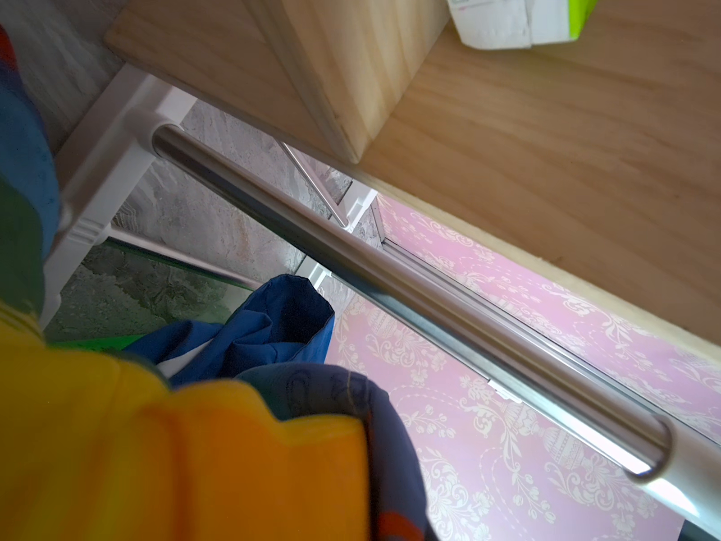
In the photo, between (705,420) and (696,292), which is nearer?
(696,292)

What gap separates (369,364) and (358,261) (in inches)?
31.79

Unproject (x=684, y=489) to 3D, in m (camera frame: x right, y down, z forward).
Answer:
(0.113, 0.071, 0.103)

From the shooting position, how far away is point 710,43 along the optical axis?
3.88 inches

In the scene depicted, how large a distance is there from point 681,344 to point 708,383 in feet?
2.321

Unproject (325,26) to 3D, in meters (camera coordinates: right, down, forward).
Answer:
(-0.010, -0.064, 0.084)

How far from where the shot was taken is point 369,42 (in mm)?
99

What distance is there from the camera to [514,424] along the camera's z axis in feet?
2.628

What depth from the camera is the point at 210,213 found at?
13.67 inches

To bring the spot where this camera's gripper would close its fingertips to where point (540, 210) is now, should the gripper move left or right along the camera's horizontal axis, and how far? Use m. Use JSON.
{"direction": "right", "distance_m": 0.059}

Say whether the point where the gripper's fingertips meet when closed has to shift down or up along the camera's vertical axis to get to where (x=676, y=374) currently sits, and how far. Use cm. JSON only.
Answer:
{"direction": "down", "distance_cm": 13.8}

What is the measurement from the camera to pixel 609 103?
0.103 meters

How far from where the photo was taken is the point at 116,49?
0.677 feet

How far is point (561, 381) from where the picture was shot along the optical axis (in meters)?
0.120

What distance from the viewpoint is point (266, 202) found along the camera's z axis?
0.577 ft

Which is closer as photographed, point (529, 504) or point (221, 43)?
point (221, 43)

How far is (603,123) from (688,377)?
28.72 inches

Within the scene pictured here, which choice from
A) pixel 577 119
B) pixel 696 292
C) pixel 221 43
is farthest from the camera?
pixel 221 43

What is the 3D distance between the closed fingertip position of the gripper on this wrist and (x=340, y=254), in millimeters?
85

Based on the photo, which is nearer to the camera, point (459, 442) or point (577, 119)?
point (577, 119)

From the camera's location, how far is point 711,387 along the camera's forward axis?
0.530 meters

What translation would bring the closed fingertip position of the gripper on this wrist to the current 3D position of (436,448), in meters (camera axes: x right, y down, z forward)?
(0.204, 0.401, 0.723)

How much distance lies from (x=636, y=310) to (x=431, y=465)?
2.851 ft

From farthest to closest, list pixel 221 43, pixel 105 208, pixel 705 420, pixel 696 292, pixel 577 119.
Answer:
pixel 705 420 > pixel 105 208 > pixel 221 43 > pixel 577 119 > pixel 696 292

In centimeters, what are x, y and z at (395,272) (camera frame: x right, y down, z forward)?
(1.7, 0.1, 14.8)

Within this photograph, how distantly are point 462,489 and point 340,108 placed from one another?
933 millimetres

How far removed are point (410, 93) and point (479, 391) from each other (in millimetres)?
868
